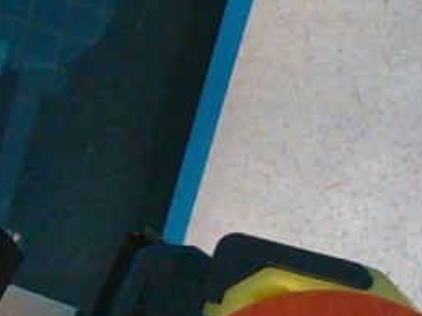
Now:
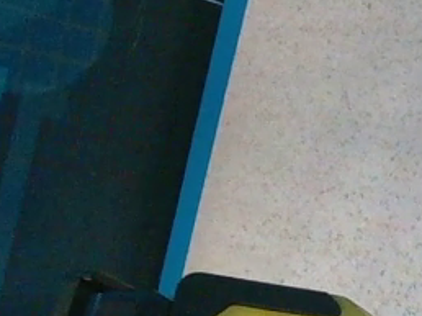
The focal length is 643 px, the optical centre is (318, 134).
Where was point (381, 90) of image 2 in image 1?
[395, 88]
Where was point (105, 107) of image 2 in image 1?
[107, 86]
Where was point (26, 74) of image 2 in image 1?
[28, 49]
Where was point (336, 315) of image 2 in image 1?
moved
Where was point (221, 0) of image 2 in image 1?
out of view
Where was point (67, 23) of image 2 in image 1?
out of view
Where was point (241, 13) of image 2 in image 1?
out of view
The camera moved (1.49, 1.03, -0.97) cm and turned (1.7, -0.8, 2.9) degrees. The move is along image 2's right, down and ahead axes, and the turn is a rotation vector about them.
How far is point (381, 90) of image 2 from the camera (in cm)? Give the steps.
Match in image 1: (395, 88)
Lens distortion: small
With the camera's turn undone = (395, 88) rotated by (-1.7, 0.8, -2.9) degrees = (402, 103)
Disparity in x = 402 − 381 = 21 px
Pixels from centre = 402 − 318 = 84 px
Depth = (focal length × move right − pixels from centre × move ahead) / disparity = (643 × 1.49 − 84 × (-0.97)) / 21 = (958.07 − (-81.48)) / 21 = 1039.55 / 21 = 49.5 cm
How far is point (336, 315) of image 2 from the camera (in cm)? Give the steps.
Match in image 1: it moved, so can't triangulate
Estimated depth ≈ 14.5 cm
